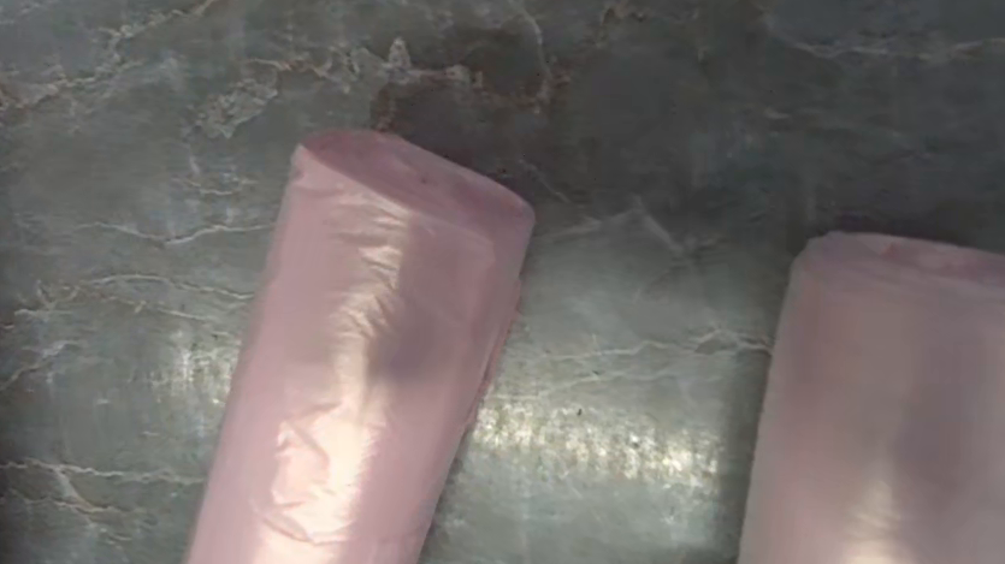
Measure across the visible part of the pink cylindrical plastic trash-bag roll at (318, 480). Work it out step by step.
Physical size ≈ 4.4 cm
Endpoints: (215, 452), (434, 512)
Size in the image = √((434 - 215)² + (512 - 452)²) = 227 px
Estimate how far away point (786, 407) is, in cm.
14.3
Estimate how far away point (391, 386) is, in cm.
14.3
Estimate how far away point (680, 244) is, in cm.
16.7
